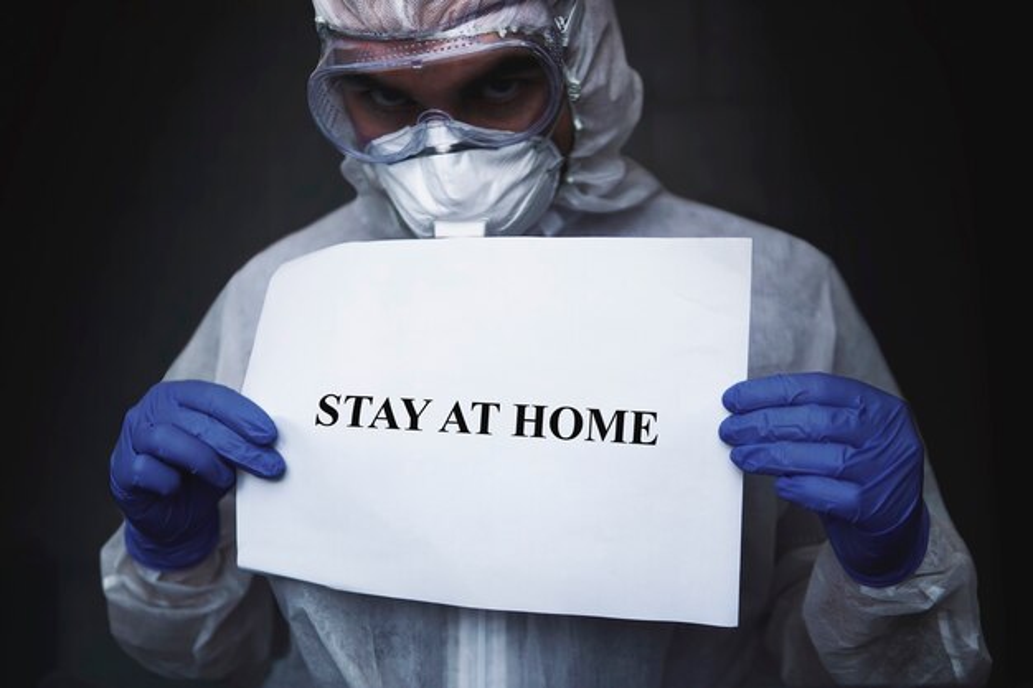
Prompt: Estimate how far from the lens the white paper sheet at (479, 386) is. Tell me briefly.
Response: The white paper sheet at (479, 386) is at a depth of 878 mm.

Prompt: Estimate how far from the lens the blue latex glove at (839, 464) is. Tell me briefly.
Response: The blue latex glove at (839, 464) is at a depth of 865 mm.

Prompt: Estimate how far from the lens the white face mask at (474, 188) is. Tell me briefly.
Response: The white face mask at (474, 188) is at a depth of 934 mm.

Prompt: Estimate how far from the lens the goggles lens at (434, 89) is. Tell me briefly.
Response: The goggles lens at (434, 89) is at a depth of 934 mm.

Prompt: Estimate how far from the lens point (169, 579) is. Tell me briefly.
Response: Point (169, 579) is at a depth of 1038 mm.

Prompt: Estimate how far from the lens point (462, 466) is. Tell me briefly.
Response: Point (462, 466) is at a depth of 875 mm.

Prompt: Quick one: point (784, 208) or point (207, 512), which is farther out from the camera? Tell me briefly.
Response: Of point (207, 512) and point (784, 208), the more remote from the camera is point (784, 208).

